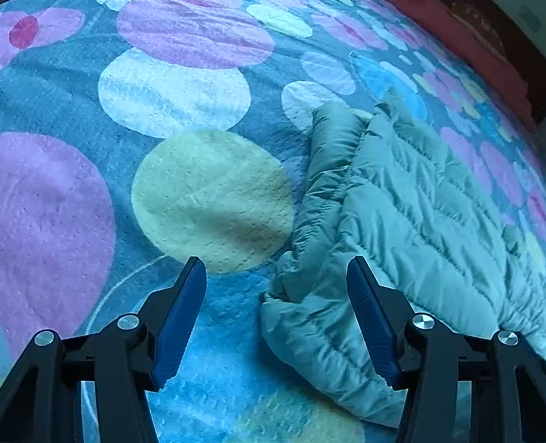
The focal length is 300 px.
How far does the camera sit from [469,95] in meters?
0.658

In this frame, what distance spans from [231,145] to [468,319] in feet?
0.674

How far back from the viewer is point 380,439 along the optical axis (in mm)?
148

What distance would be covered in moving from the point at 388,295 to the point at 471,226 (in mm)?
180

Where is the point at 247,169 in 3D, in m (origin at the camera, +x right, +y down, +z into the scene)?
(-0.018, -0.035, 0.206)

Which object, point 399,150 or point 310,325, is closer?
point 310,325

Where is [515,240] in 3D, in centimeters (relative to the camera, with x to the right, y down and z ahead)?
(26.6, 3.0, 25.6)

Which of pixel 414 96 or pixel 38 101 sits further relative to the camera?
pixel 414 96

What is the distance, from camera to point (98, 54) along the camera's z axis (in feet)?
0.639

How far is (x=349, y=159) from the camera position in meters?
0.200

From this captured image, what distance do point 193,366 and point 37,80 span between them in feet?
0.749

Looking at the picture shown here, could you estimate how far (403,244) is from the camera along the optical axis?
6.67 inches

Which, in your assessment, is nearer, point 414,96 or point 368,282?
point 368,282

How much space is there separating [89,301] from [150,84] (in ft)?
0.540

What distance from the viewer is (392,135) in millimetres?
229

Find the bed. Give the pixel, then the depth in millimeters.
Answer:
[32,176], 137 millimeters

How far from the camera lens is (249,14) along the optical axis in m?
0.326

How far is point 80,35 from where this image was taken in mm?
195
